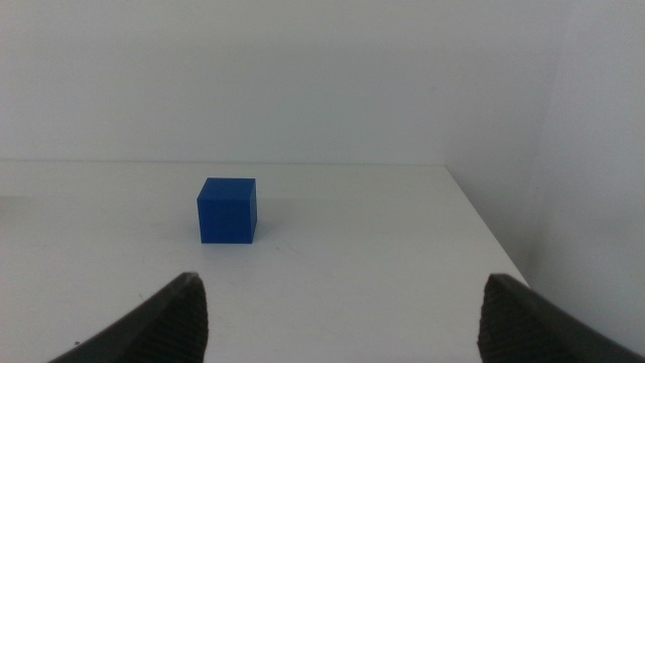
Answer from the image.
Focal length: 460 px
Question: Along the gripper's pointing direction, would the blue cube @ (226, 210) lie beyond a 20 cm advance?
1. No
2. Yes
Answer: 2

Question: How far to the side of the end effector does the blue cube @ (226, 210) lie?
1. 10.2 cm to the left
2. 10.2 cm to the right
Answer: 1

